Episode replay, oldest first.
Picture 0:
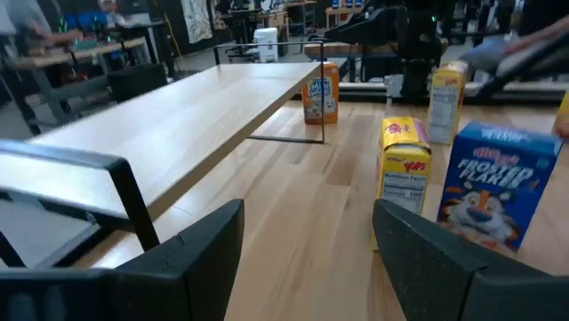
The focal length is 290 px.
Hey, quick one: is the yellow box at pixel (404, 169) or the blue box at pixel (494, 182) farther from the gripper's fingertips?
The blue box.
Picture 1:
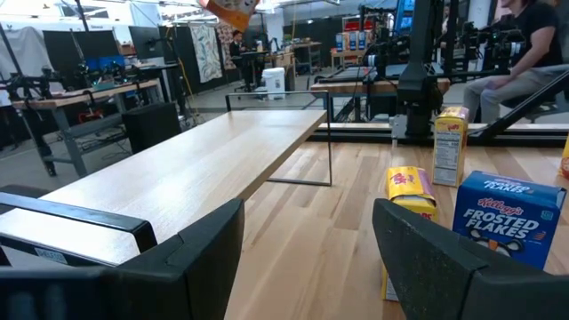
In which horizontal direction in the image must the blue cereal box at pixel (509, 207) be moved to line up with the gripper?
Left.
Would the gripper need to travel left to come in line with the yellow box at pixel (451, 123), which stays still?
No.
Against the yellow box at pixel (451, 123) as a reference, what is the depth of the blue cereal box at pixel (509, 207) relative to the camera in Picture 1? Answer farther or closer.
Closer.
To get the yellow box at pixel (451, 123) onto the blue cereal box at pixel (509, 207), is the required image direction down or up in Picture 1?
Down.
